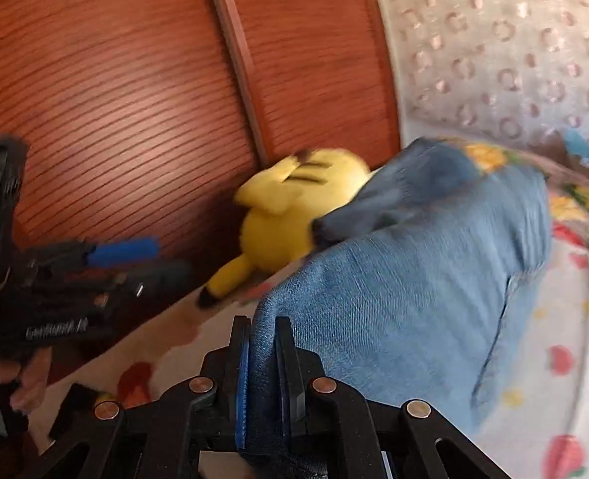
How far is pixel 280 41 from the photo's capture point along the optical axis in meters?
0.706

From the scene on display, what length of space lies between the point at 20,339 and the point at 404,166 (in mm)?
391

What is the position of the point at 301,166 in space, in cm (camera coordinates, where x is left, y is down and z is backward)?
(-2.0, -17.8, -73.4)

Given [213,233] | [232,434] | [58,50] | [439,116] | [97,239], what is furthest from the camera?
[439,116]

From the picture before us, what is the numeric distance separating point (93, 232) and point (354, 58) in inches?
37.36

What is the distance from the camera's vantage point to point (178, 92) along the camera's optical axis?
613mm

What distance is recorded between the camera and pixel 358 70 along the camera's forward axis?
0.938m

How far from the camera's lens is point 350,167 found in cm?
74.3

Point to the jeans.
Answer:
(402, 307)

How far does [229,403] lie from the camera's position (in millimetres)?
71

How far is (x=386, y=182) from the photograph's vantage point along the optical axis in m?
0.333

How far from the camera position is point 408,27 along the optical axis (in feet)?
5.091

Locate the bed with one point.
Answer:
(585, 406)

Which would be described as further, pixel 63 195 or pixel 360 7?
pixel 360 7

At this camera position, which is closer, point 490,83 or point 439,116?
point 490,83

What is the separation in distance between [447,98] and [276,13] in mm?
1500

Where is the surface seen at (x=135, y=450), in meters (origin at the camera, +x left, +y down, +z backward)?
(0.040, 0.055, -0.057)

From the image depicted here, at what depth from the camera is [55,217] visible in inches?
19.85

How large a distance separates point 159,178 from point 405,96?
74.65 inches
